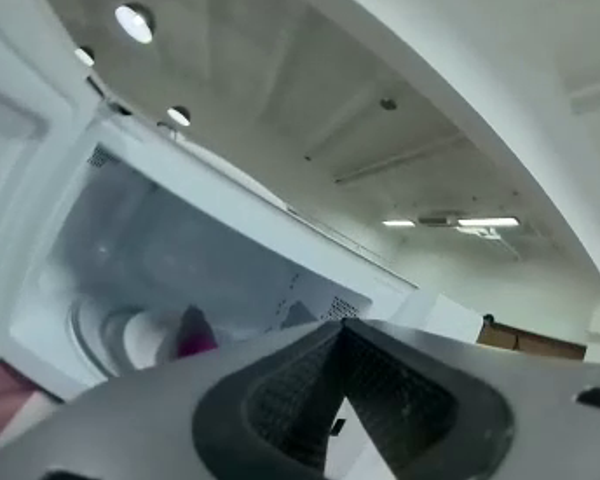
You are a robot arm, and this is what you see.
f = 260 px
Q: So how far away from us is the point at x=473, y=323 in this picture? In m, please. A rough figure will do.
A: 0.26
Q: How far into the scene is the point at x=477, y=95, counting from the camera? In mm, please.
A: 1185
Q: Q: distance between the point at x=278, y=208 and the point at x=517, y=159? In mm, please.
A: 1896
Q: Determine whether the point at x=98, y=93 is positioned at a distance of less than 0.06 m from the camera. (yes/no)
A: No
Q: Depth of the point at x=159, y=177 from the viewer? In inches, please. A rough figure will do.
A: 7
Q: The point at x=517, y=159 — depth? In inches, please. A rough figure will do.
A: 53
